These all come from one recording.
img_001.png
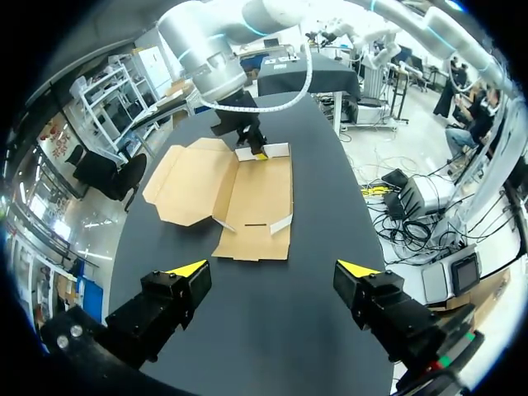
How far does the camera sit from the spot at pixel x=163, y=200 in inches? Roughly 12.2 inches.
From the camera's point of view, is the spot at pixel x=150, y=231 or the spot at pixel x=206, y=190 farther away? The spot at pixel x=150, y=231.
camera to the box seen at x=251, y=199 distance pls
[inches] Roughly 14.9 inches.
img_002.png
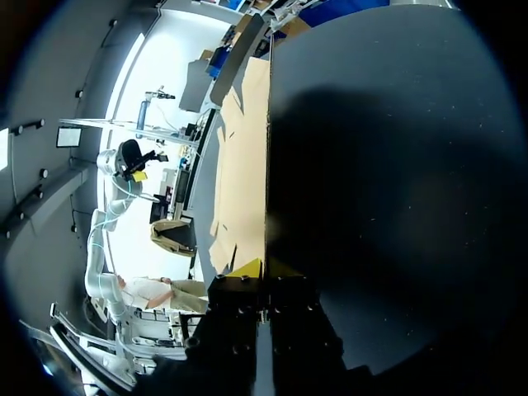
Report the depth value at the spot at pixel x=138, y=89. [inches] Roughly 81.5 inches.
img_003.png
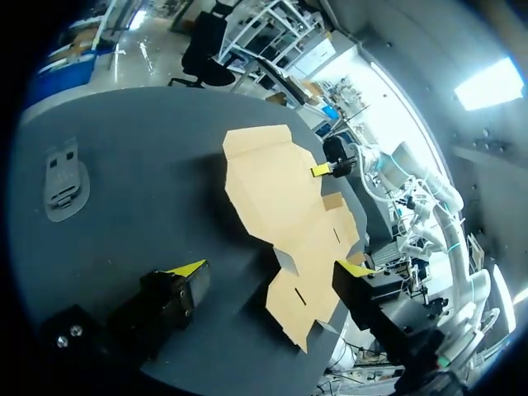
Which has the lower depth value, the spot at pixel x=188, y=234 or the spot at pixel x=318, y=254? The spot at pixel x=188, y=234.
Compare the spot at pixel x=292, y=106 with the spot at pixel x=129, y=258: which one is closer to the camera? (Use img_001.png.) The spot at pixel x=129, y=258.
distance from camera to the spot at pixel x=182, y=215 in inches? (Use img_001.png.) Roughly 11.7 inches.
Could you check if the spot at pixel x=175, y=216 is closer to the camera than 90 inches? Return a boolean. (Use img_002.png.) False
